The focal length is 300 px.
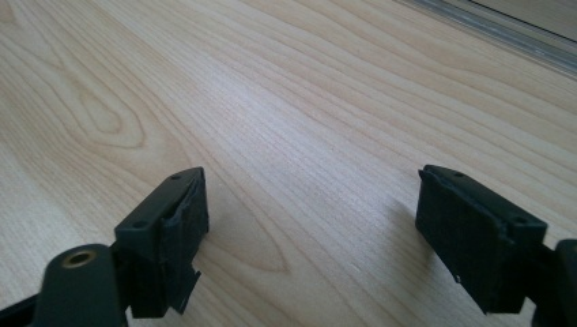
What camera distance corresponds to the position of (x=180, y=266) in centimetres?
6.8

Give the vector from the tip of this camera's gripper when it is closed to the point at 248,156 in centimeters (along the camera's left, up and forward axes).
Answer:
(2.5, 0.9, 0.5)

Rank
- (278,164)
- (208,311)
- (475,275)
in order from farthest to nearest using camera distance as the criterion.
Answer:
(278,164)
(208,311)
(475,275)

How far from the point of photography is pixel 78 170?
114mm

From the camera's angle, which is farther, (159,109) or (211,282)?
(159,109)

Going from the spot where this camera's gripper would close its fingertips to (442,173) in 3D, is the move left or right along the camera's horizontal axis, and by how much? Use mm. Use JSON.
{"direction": "right", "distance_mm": 34}

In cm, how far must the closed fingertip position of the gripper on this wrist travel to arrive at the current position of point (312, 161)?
0.8

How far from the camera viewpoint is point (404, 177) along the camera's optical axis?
0.370 ft

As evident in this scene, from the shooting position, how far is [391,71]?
141 mm

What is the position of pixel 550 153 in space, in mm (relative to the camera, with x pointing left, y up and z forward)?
(-105, 4, 118)

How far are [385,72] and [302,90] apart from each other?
0.136 ft

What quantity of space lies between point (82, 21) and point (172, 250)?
16.2 centimetres

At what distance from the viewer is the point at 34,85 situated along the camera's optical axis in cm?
13.7

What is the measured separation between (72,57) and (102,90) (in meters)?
0.031

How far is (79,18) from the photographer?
0.533ft

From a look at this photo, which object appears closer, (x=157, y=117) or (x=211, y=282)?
(x=211, y=282)

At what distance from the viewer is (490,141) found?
12.1cm

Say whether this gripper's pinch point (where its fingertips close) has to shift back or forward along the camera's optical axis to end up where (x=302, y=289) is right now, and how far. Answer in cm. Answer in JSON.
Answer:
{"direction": "back", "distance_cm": 1.9}

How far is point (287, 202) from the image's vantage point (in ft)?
0.354

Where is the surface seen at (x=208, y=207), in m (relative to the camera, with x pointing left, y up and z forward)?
(0.029, -0.016, 0.107)

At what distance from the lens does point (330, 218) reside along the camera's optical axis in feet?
0.344

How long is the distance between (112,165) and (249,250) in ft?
0.212

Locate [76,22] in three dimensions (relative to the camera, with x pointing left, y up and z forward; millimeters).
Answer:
(116, 77, 161)

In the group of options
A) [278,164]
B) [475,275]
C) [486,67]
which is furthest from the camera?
[486,67]

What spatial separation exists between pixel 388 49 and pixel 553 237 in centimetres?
10.4

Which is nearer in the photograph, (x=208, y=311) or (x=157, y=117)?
(x=208, y=311)

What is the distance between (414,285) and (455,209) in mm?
35
